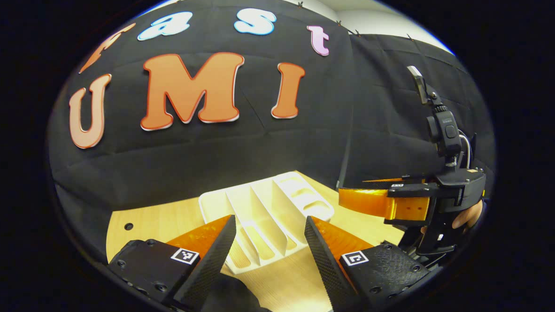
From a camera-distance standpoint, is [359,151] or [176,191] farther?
[359,151]

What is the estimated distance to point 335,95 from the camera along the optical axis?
69.0 cm

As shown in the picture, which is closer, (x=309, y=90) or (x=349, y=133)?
(x=309, y=90)

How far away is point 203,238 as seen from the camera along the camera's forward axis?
8.4 centimetres

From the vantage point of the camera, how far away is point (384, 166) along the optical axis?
802 millimetres

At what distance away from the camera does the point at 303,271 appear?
0.944 feet

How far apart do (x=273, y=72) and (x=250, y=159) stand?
38.8 centimetres

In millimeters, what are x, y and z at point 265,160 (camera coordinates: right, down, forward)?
(-52, 20, 627)

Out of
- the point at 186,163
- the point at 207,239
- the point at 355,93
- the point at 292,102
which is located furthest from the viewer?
the point at 355,93

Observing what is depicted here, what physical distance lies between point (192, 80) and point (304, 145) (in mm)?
561

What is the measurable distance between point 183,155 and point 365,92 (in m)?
1.022

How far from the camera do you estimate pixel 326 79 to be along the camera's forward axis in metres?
0.616

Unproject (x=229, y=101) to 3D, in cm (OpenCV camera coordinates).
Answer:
(-14.9, -19.9, 43.4)

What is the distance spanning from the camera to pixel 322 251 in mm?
78

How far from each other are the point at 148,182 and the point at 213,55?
1.815 feet

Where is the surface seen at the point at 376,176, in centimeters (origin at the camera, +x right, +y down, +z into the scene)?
(67.8, 15.0, 85.4)

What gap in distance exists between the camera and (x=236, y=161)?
558 mm

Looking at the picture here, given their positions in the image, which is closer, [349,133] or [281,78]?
[281,78]

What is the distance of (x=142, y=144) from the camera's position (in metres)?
0.343

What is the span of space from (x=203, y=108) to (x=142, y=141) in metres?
0.245

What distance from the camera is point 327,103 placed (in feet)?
2.243

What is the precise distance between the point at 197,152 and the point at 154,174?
0.671 feet

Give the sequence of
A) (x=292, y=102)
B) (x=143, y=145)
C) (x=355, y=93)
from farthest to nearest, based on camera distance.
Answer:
(x=355, y=93) → (x=292, y=102) → (x=143, y=145)
